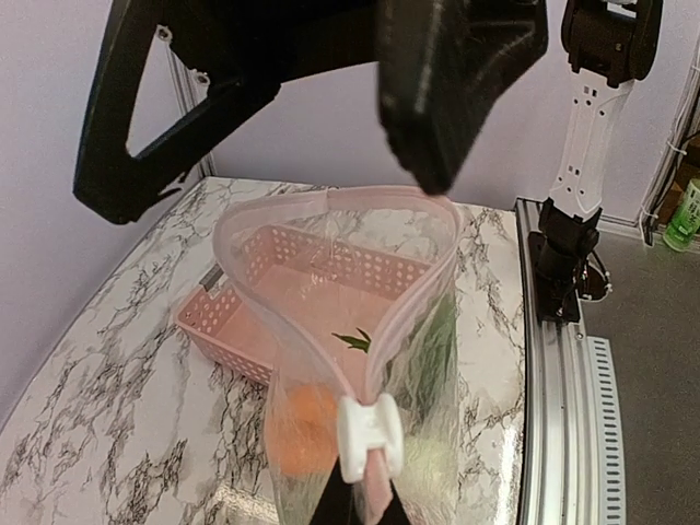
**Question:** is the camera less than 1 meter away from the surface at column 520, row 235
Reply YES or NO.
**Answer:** YES

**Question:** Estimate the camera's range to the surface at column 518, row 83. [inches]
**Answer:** 21.9 inches

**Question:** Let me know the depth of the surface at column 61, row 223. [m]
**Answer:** 0.483 meters

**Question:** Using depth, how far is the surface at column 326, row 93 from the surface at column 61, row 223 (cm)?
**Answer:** 53.9 centimeters

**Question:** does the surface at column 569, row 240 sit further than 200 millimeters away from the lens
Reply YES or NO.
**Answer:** YES

